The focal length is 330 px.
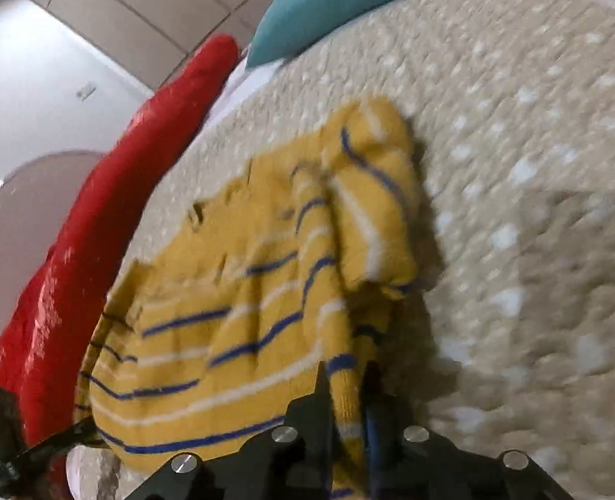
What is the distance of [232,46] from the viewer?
3.285ft

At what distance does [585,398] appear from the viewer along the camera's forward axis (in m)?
0.074

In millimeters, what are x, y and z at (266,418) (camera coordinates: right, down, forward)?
(-21, 81, 143)

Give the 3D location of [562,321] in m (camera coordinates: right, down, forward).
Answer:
(0.097, 0.024, 0.095)

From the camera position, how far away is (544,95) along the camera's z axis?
14.8 cm

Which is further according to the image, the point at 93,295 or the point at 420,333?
the point at 93,295

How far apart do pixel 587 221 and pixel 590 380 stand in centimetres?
6.9

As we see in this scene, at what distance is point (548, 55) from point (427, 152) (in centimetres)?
13.2

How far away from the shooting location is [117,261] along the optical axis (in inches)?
24.40

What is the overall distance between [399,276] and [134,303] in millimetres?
334

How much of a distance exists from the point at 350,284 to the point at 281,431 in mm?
68

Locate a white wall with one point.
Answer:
[5,95]

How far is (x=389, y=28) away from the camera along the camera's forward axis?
0.363m

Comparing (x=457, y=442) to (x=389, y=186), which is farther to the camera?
(x=389, y=186)

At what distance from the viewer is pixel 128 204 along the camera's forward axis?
64.7 centimetres

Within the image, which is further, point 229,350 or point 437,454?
point 229,350

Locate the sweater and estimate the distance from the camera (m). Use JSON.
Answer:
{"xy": [243, 302], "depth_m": 0.200}

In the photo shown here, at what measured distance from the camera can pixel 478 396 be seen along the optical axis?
10.4cm

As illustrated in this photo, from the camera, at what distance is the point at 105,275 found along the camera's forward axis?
59.4 cm
